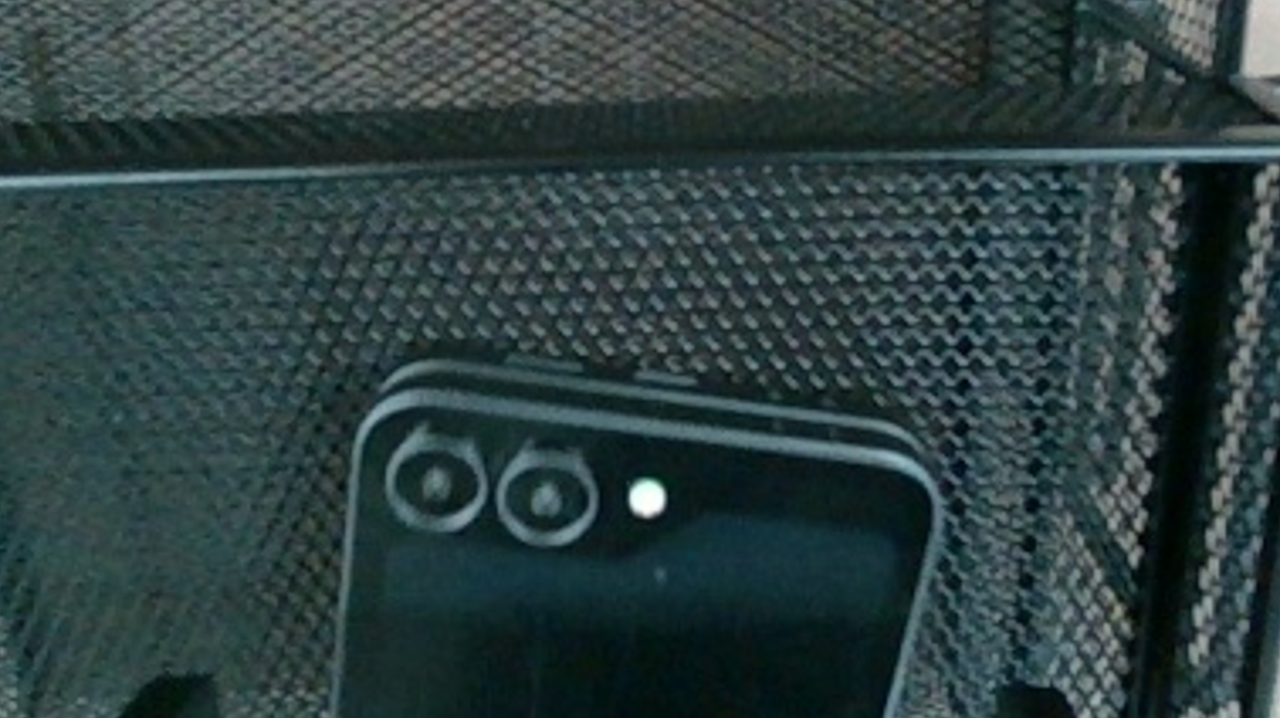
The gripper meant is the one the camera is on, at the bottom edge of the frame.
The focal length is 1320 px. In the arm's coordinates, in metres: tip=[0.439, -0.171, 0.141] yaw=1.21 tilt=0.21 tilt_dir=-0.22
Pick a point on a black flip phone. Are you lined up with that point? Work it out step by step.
Black flip phone: pixel (621, 685)
Where the gripper would land: (620, 668)
Error right in the picture ~ 0.000 m
Error up in the picture ~ -0.002 m
Picture right, in the arm's axes = (cos(yaw), sin(yaw)) = (cos(1.21), sin(1.21)) = (0.353, 0.936)
Picture up, in the arm's axes = (-sin(yaw), cos(yaw)) = (-0.936, 0.353)
Move = error right * picture right + error up * picture up = 0.000 * (0.353, 0.936) + (-0.002) * (-0.936, 0.353) = (0.002, -0.001) m
Target = tip + move = (0.439, -0.171) + (0.002, -0.001) = (0.441, -0.172) m
Length of the move = sqrt(0.002**2 + (-0.001)**2) = 0.002 m
Lined up (within 0.02 m)? 0.002 < 0.02, so yes
